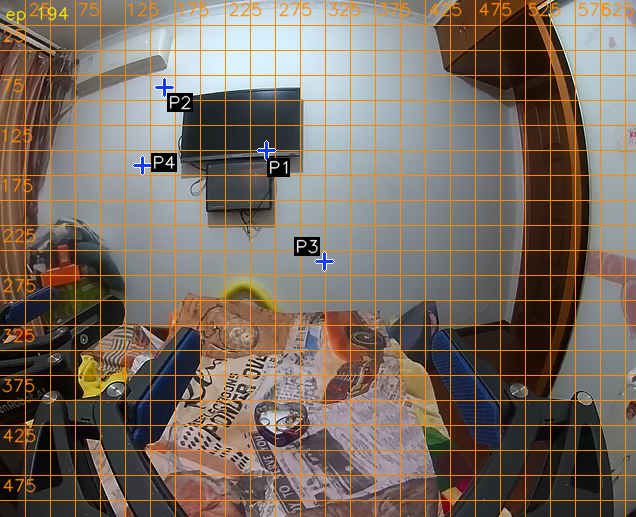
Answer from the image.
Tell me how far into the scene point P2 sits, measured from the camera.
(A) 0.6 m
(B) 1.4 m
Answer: B
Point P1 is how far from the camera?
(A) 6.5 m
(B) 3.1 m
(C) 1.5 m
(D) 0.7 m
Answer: C
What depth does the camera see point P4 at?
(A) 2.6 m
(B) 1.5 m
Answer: B
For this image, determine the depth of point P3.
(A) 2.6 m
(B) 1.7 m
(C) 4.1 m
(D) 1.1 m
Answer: B
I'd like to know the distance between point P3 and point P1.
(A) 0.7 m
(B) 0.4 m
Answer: A
